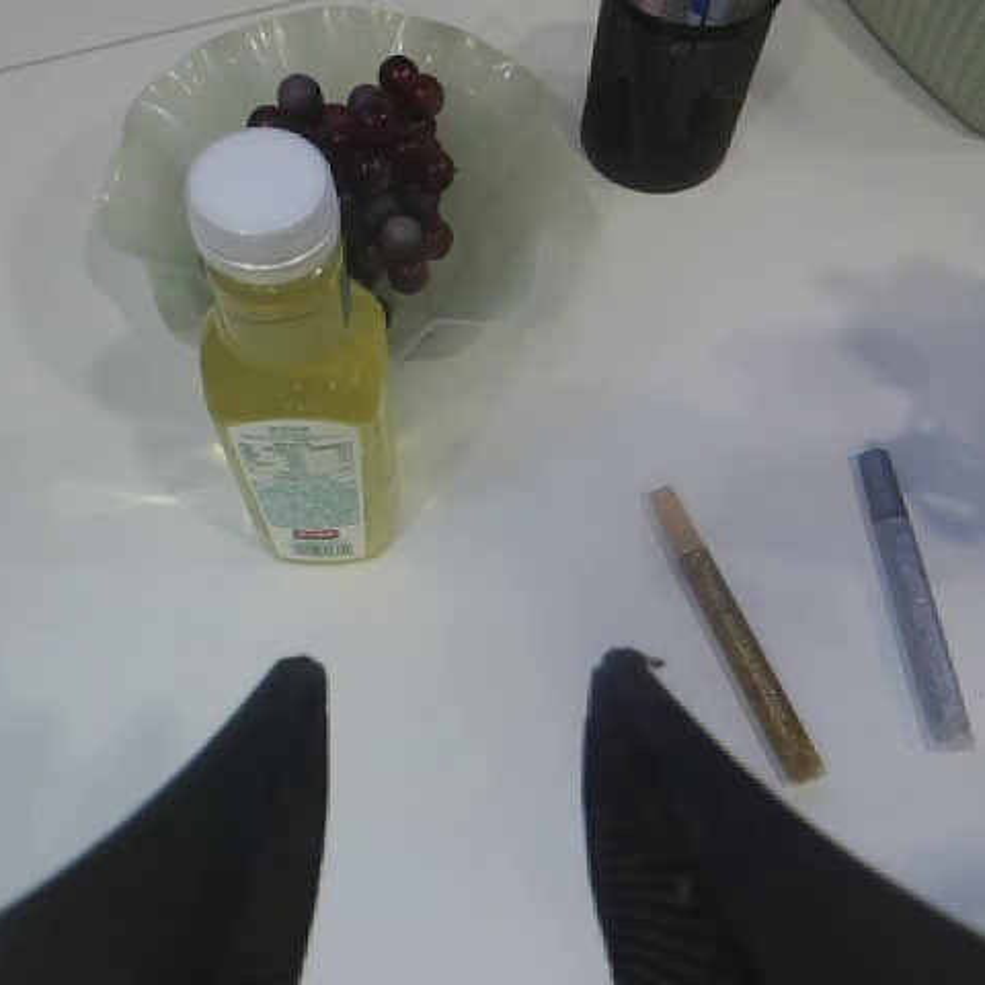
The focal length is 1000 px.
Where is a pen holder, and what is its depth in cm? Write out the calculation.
Position in the image: (672, 70)
Opposite edges: (589, 77), (743, 101)
Apparent size = √((743 − 589)² + (101 − 77)²) = 156 px
Real size ≈ 7.6 cm
Depth = focal length × real size / apparent size = 1000 × 7.6 / 156 = 48.7 cm
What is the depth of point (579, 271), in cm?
51.0
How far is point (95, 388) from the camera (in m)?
0.476
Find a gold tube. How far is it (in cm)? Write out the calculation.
Position in the image: (795, 750)
Opposite edges: (659, 489), (809, 779)
Apparent size = √((809 − 659)² + (779 − 489)²) = 326 px
Real size ≈ 13.1 cm
Depth = focal length × real size / apparent size = 1000 × 13.1 / 326 = 40.2 cm
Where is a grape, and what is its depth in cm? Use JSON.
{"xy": [403, 234], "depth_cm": 43.7}
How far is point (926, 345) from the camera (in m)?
0.488
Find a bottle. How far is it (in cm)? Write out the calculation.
Position in the image: (294, 349)
Opposite edges: (202, 353), (384, 337)
Apparent size = √((384 − 202)² + (353 − 337)²) = 183 px
Real size ≈ 5.8 cm
Depth = focal length × real size / apparent size = 1000 × 5.8 / 183 = 31.7 cm
